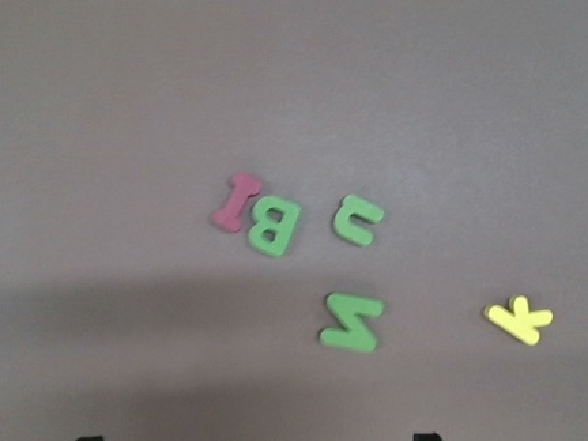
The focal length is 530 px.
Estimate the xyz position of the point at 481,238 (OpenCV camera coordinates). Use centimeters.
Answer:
(10.8, 1.1, 30.2)

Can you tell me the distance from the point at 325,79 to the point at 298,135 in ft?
0.12

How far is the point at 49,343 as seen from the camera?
11.55 inches

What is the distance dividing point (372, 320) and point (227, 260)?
0.292 feet

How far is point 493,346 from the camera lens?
30.0 centimetres

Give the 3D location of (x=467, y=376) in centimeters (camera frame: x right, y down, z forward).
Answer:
(10.0, 9.0, 29.9)

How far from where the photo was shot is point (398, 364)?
29.8 cm

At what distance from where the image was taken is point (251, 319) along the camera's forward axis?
0.30 m

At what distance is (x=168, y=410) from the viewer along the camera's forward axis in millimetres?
294

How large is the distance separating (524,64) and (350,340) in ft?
0.61

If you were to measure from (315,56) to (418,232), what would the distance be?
116mm

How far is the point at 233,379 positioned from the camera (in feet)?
0.97

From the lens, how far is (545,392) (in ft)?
0.98

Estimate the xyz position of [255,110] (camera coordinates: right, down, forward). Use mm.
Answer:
(-22, -62, 302)

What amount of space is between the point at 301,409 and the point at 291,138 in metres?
0.15

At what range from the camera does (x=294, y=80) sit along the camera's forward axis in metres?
0.30

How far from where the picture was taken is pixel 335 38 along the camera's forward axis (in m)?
0.30

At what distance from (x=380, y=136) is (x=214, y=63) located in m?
0.10
